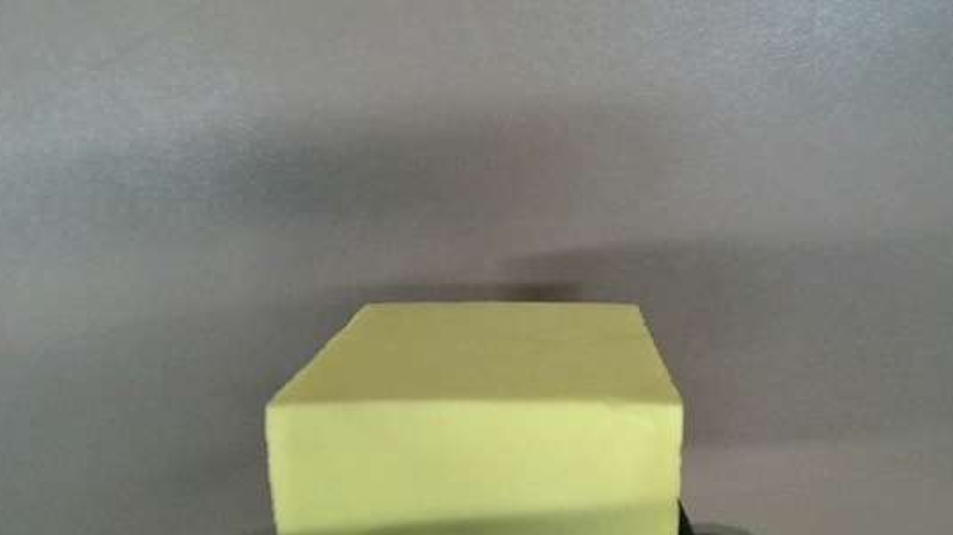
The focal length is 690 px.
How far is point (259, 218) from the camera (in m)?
0.202
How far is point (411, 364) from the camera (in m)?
0.118
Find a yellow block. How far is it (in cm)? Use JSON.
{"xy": [475, 457], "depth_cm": 10.2}
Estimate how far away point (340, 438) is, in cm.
10.1
